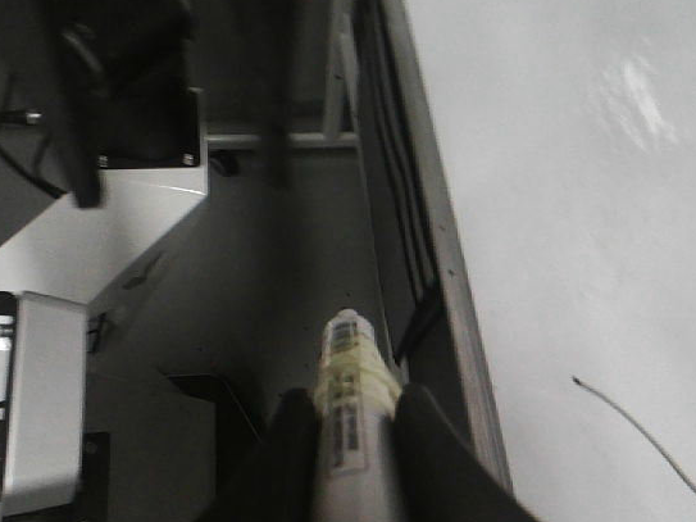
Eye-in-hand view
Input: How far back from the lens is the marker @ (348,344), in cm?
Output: approx. 12.7 centimeters
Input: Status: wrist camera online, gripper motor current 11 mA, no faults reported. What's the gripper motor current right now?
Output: 11 mA
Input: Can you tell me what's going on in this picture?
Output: A pale, yellowish tube-shaped object sits between dark, blurry gripper fingers beside the edge of a white surface, with a grey floor and some equipment beyond.
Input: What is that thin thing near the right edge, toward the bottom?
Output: It's a thin, dark, curved strand, like a piece of wire or cord.
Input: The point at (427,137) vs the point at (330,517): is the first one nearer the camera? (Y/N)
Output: N
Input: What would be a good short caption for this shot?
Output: Gripper at the edge of a white surface
